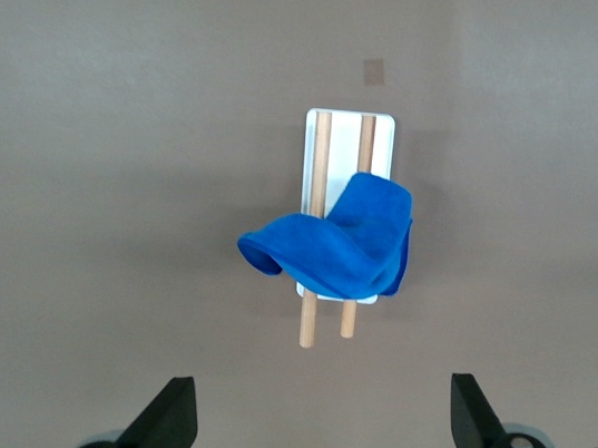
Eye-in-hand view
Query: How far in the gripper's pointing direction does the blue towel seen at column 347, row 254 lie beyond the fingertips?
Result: It's 8.3 in.
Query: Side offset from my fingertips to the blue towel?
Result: Estimate: 0.2 in to the right.
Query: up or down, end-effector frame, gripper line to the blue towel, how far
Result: It's 0.6 in up.
